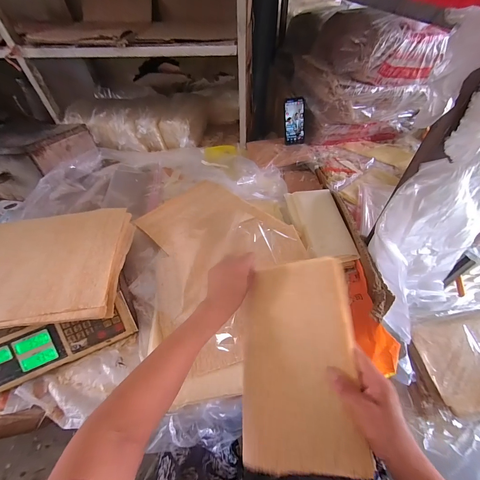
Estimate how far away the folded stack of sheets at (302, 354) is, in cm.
35.8
